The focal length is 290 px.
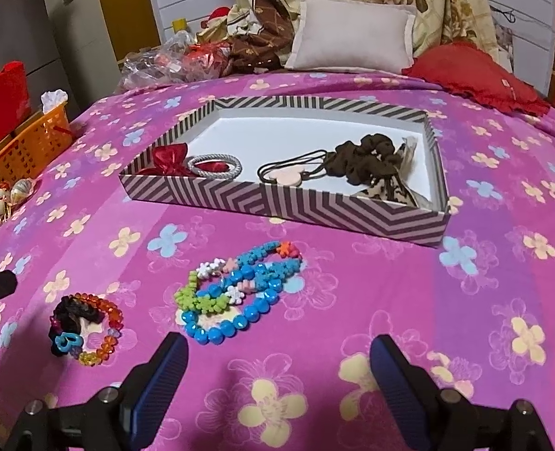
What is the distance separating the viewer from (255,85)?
57.1cm

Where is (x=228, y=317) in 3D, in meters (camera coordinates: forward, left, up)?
(0.179, 0.033, -0.061)

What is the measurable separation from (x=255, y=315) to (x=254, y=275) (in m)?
0.034

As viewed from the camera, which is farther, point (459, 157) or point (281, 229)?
point (459, 157)

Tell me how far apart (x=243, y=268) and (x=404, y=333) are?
0.119 m

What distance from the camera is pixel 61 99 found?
0.513 metres

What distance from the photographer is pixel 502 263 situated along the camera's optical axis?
18.0 centimetres

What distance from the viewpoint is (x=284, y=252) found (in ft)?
0.688

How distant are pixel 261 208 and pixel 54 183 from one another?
44.4cm

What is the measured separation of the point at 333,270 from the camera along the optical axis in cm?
19.9

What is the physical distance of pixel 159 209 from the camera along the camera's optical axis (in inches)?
11.14

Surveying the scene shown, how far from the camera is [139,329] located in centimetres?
17.8

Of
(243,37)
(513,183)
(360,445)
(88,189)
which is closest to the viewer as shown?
(360,445)

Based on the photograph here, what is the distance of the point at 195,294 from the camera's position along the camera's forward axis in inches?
7.56

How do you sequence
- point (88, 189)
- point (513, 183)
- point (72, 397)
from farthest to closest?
point (88, 189), point (513, 183), point (72, 397)

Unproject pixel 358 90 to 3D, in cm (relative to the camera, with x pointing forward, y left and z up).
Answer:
(50.7, -16.1, 27.6)

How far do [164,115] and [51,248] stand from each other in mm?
375

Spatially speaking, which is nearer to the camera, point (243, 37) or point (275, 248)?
point (275, 248)

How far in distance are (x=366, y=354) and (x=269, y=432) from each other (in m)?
0.072

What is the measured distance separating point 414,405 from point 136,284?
0.707ft

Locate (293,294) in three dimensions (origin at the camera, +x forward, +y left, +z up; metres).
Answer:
(0.187, -0.011, -0.046)

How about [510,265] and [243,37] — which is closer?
[510,265]

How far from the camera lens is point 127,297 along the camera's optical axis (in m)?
0.201
